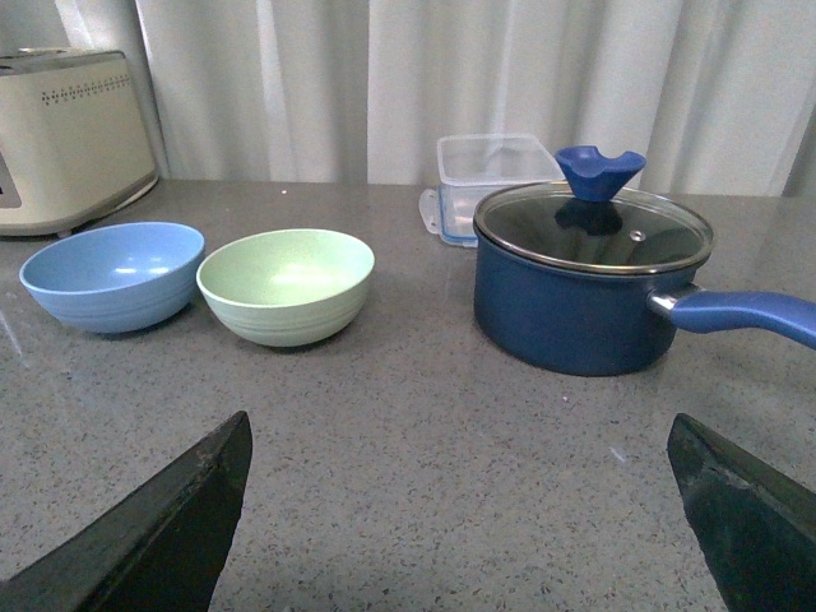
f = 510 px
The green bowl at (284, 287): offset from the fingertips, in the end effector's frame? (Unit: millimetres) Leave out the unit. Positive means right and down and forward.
[-118, 135, 320]

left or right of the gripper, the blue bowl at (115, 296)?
left

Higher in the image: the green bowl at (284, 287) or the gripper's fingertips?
the green bowl at (284, 287)

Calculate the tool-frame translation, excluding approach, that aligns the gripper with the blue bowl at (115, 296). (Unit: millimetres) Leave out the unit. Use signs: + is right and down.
[-220, 102]

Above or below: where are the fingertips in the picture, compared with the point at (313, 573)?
above

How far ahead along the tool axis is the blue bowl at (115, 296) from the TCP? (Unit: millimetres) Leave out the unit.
243

